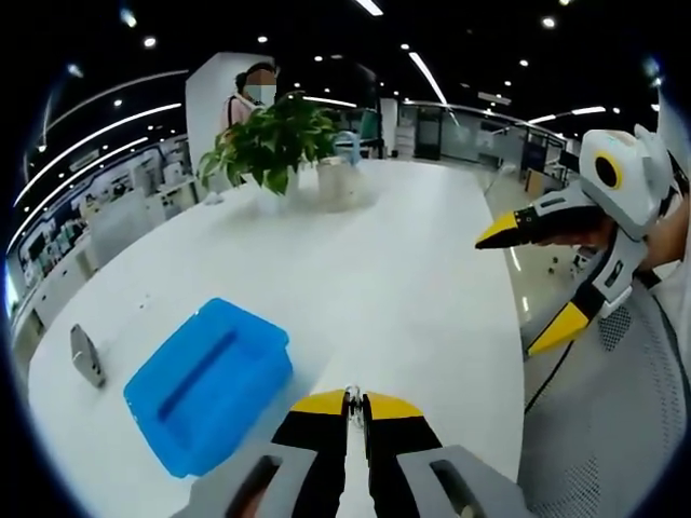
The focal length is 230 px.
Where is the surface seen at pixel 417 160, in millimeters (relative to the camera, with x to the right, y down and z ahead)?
(1514, -3091, 5094)

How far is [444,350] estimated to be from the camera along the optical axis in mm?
235

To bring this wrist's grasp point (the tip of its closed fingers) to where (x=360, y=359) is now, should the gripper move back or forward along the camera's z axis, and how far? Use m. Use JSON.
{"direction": "forward", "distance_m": 0.116}

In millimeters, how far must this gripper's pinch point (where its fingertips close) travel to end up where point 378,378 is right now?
106

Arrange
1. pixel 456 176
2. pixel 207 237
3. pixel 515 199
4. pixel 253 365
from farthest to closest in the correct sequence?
pixel 515 199 → pixel 456 176 → pixel 207 237 → pixel 253 365

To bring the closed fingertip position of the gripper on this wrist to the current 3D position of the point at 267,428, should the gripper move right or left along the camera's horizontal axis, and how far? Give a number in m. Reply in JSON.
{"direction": "left", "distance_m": 0.087}

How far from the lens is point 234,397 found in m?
0.143

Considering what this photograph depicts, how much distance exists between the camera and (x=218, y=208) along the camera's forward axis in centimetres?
69.5

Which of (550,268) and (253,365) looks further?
(550,268)

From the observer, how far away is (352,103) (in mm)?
4020

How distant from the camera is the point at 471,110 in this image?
3.955m

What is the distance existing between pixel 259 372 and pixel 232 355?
0.297ft

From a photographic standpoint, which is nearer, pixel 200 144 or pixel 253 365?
pixel 253 365

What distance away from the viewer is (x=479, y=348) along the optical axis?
0.233 metres

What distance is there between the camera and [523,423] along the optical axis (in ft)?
0.502

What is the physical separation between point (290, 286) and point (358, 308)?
112 mm

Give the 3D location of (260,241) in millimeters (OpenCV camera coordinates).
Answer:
(-210, -87, 456)

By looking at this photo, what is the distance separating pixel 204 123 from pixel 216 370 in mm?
3593

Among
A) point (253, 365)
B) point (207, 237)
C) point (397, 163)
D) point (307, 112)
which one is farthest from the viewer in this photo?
point (397, 163)

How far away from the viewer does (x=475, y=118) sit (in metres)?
4.053

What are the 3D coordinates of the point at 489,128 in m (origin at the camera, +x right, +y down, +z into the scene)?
(3.326, -3.852, 4.082)

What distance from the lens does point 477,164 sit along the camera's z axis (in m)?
4.749

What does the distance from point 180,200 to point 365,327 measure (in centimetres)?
382.6

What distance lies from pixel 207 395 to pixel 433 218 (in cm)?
57.2

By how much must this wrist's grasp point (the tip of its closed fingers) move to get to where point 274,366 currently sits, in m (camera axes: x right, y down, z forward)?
(-0.078, 0.018, 0.068)

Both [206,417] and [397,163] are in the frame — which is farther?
[397,163]

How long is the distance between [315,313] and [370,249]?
0.176m
